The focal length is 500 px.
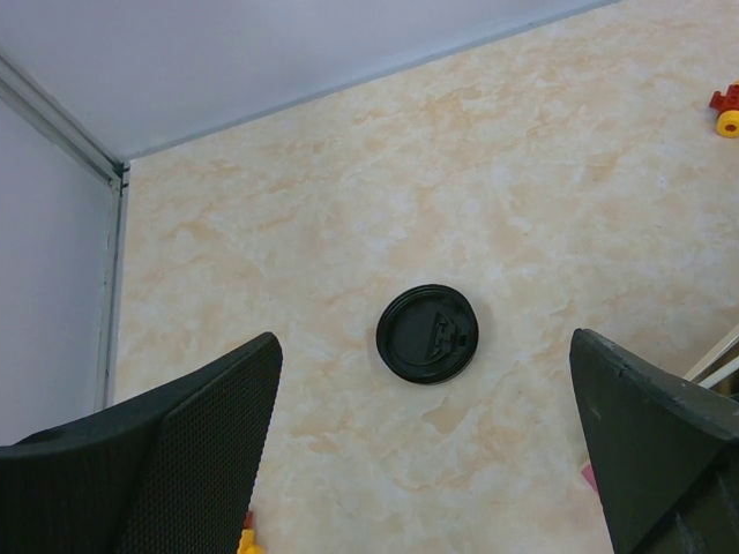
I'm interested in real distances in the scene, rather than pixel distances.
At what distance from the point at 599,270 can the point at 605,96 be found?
9.29 inches

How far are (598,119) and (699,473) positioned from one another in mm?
559

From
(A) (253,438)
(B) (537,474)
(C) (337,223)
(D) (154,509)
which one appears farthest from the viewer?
(C) (337,223)

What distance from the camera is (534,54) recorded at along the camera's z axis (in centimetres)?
62.0

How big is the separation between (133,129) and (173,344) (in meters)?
0.342

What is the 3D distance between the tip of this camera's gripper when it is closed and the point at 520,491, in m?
0.306

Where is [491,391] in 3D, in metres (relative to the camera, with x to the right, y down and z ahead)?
(0.109, 0.102, 0.436)

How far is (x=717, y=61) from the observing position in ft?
1.765

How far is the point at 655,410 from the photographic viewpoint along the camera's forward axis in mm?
88

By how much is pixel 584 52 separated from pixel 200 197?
518 millimetres

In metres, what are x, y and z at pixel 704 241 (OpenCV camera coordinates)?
(0.321, -0.034, 0.442)

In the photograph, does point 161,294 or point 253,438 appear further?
point 161,294

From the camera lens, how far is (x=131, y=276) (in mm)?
619

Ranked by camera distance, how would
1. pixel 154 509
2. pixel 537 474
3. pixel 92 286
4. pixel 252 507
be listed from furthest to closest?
1. pixel 92 286
2. pixel 252 507
3. pixel 537 474
4. pixel 154 509

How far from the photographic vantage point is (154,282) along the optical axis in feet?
1.987

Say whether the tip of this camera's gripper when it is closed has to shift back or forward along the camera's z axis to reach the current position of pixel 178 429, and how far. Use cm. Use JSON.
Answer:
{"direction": "back", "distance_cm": 5.7}

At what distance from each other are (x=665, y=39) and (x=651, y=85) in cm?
8.3

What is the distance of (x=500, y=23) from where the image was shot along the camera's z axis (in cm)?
66.0

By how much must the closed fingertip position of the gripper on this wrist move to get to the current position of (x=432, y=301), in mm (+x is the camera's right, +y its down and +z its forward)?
(43, 4, 318)

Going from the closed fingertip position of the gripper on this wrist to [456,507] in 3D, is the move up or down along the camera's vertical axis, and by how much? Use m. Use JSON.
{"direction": "down", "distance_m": 0.168}

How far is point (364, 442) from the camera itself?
0.446m

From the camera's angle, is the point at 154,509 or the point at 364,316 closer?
the point at 154,509

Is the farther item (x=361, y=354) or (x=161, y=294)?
(x=161, y=294)

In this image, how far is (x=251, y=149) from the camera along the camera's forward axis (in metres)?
0.673

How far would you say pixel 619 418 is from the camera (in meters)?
0.105

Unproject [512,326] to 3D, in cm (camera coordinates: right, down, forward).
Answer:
(13.5, 4.6, 45.8)

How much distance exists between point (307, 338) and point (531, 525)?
0.876 ft
